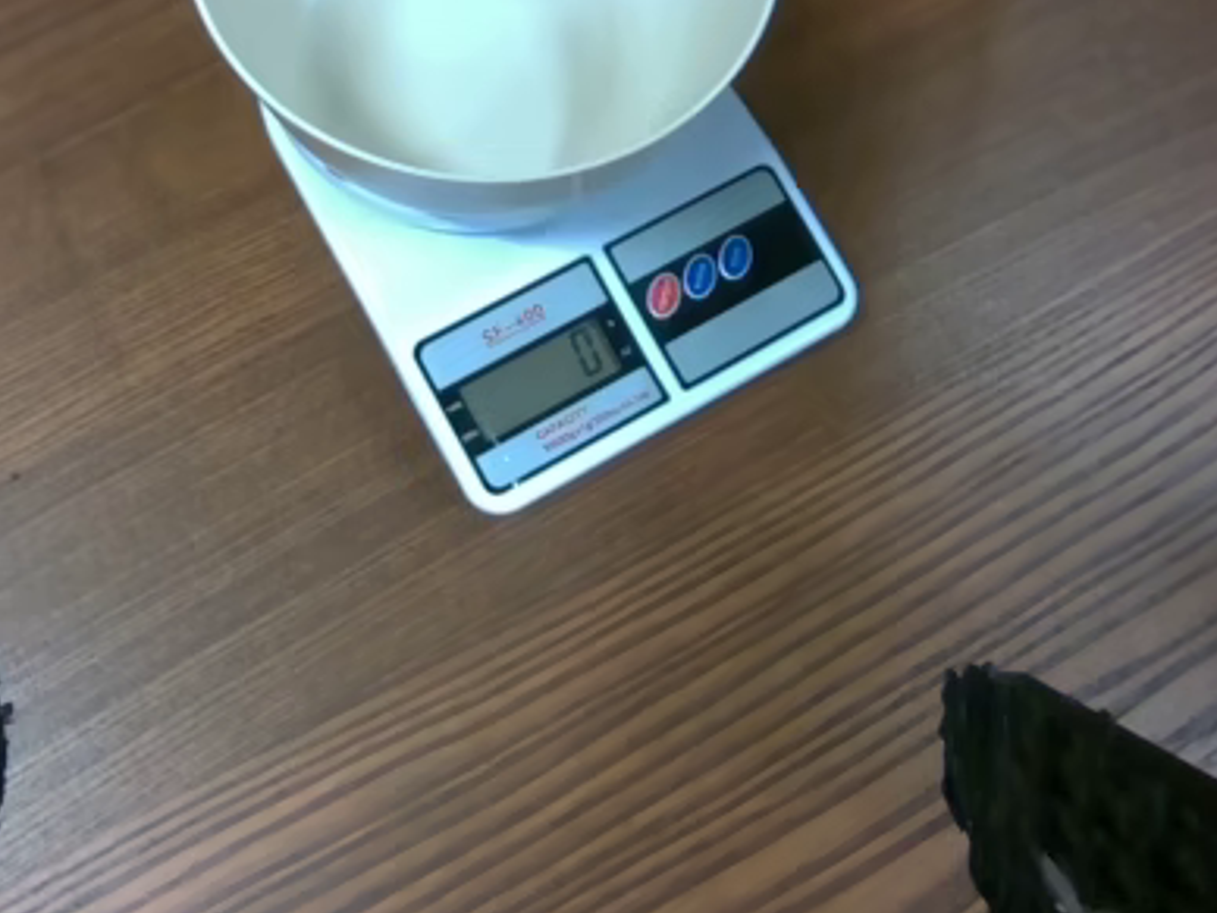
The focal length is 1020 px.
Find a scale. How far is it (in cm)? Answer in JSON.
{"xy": [575, 331], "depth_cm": 33.4}
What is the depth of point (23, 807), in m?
0.307
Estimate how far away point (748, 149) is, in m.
0.352
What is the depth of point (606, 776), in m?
0.318
